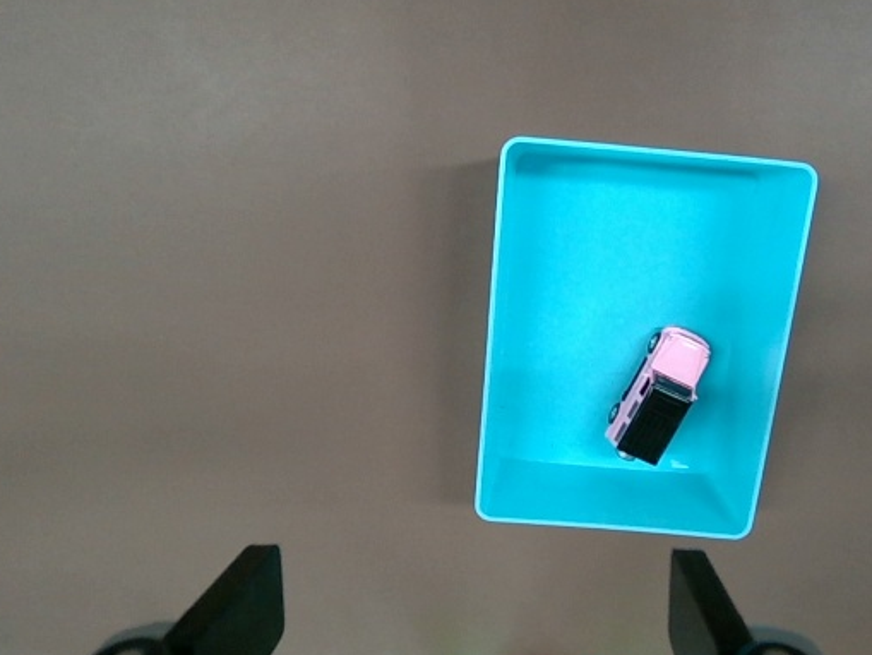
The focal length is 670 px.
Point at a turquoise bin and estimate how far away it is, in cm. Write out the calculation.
Pixel: (622, 242)
Endpoints: (488, 327), (785, 351)
Apparent size = √((785 - 488)² + (351 - 327)²) = 298 px
Real size ≈ 26.2 cm
Depth = focal length · real size / apparent size = 670 · 26.2 / 298 = 58.9 cm
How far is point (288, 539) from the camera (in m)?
0.69
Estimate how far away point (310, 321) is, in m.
0.63
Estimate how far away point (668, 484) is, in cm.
64.6
